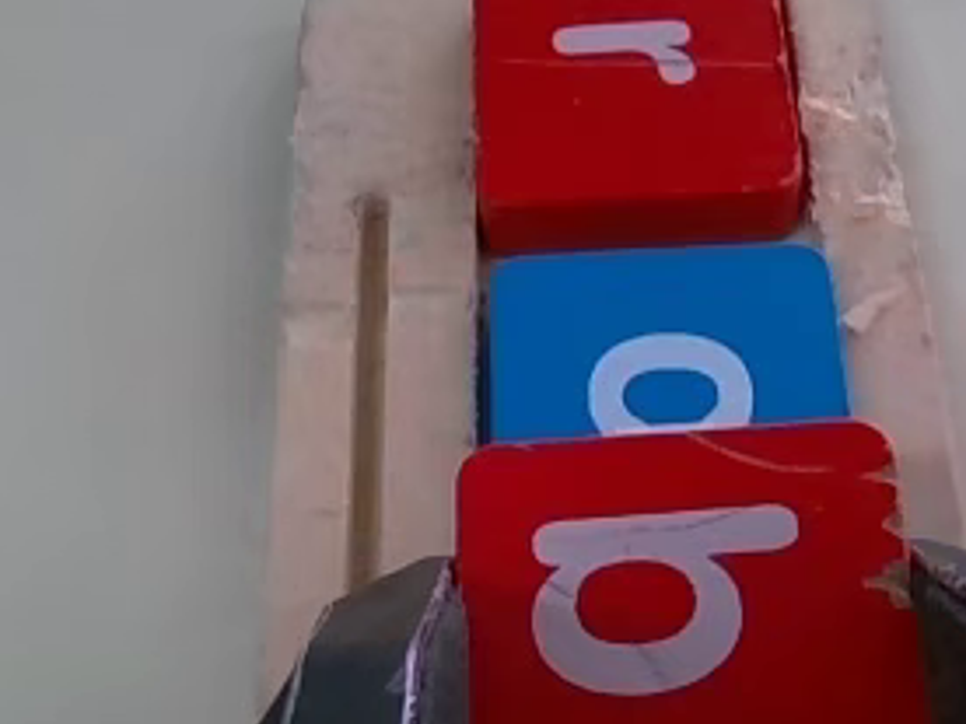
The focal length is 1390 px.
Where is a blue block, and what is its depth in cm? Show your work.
Position in the image: (638, 337)
Edges: (489, 350), (839, 329)
Apparent size = sqrt((839 - 489)**2 + (350 - 329)**2) = 351 px
Real size ~ 3.0 cm
Depth = focal length * real size / apparent size = 1390 * 3.0 / 351 = 11.9 cm
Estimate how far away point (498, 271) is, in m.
0.12
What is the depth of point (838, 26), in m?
0.14
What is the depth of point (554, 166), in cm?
12.5
